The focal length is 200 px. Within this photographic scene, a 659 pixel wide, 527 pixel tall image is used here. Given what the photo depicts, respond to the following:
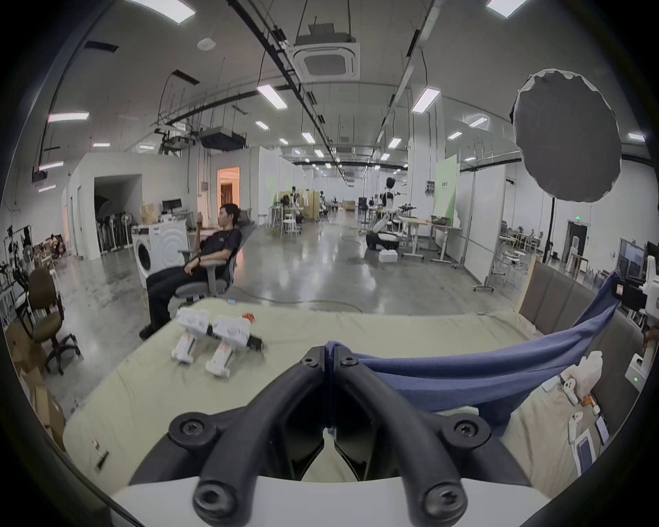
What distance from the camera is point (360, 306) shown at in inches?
76.42

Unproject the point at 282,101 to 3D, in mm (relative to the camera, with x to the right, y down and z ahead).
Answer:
(-1065, -3682, 3306)

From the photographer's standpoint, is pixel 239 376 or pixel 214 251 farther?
pixel 214 251

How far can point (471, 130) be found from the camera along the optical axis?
4585 mm

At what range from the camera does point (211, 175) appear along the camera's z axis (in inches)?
232.21

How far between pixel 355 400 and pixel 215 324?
63.8 cm

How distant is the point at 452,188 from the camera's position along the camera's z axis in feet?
10.057

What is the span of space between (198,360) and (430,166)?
20.896 feet

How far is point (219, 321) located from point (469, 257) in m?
3.587

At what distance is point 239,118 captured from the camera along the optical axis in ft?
16.821

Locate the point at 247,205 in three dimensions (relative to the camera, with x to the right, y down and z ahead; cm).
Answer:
(-285.1, -203.3, 615.8)

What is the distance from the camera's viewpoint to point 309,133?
5.990 m

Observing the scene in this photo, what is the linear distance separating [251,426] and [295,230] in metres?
5.510

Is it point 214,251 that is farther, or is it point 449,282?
point 449,282

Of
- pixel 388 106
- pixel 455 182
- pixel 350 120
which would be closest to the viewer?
pixel 455 182

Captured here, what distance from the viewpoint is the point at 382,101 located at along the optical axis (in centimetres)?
465.3

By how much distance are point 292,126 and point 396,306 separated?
716.1cm

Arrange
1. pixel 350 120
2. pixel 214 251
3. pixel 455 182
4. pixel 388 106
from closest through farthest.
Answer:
pixel 214 251 → pixel 455 182 → pixel 388 106 → pixel 350 120

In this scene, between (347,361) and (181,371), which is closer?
(347,361)

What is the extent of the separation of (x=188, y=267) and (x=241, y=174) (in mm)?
5988

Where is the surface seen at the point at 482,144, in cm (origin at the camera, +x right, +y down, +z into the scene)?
(555.5, -437.5, 473.5)

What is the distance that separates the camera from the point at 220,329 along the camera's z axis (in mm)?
546

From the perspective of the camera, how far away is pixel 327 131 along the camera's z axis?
21.256 feet
